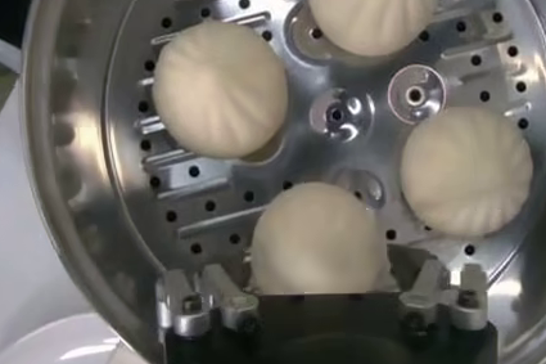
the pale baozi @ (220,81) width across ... 7 cm
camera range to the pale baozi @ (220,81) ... 21 cm
